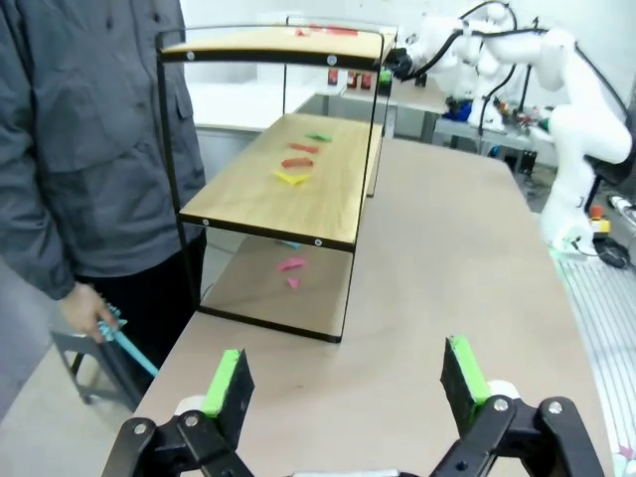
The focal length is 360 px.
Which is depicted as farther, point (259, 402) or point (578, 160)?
point (578, 160)

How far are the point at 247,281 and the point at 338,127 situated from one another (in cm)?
31.7

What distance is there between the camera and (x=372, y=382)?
40.9 cm

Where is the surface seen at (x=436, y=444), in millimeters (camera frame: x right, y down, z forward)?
(126, 220, 342)

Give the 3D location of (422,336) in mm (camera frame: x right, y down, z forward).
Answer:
(137, 125, 470)

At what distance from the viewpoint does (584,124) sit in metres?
0.713

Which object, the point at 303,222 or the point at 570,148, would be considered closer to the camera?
the point at 303,222

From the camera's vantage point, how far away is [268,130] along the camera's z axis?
59.9 centimetres

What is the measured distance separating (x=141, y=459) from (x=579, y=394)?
53.4 cm

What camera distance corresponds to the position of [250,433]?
0.344 metres

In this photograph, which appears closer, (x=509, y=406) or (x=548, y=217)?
(x=509, y=406)

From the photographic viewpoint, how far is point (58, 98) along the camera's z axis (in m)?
0.387

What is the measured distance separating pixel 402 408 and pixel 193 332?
283mm

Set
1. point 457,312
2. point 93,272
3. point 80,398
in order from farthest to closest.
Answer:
1. point 80,398
2. point 93,272
3. point 457,312

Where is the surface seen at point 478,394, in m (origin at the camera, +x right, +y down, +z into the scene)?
(0.048, 0.046, 0.097)

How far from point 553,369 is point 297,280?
40.7 centimetres

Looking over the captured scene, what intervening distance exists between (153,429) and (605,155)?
1064mm

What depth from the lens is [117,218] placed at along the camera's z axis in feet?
1.760

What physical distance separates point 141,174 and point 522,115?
237.7 centimetres

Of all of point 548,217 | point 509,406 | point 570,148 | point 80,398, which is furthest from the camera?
point 80,398

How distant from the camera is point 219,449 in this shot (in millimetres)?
82

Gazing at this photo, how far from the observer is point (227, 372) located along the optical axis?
118mm

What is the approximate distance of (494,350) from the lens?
0.452 m
